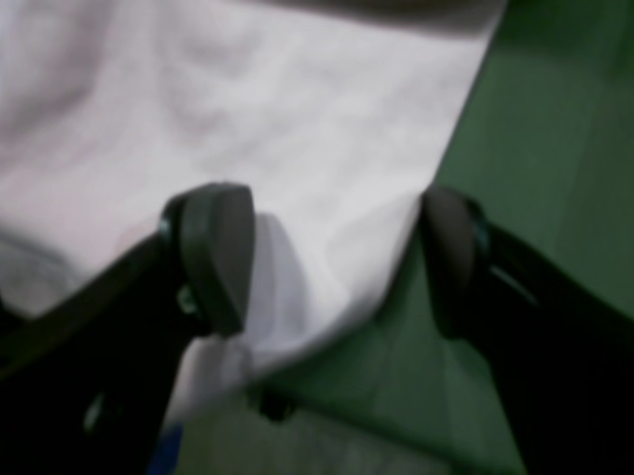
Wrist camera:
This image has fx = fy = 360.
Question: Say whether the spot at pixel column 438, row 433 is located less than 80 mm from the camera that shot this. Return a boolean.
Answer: False

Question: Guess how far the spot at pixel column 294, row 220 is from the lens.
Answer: Roughly 123 mm.

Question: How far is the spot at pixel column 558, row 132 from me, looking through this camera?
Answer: 102 mm or so.

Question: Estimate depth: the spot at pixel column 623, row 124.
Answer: Depth: 97 mm.

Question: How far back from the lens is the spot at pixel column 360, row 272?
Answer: That's 113 mm.

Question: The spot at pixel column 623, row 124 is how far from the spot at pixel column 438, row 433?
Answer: I'd say 110 mm.

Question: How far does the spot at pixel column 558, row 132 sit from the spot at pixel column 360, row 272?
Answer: roughly 71 mm

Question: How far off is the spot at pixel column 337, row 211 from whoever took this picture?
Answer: 119 mm.

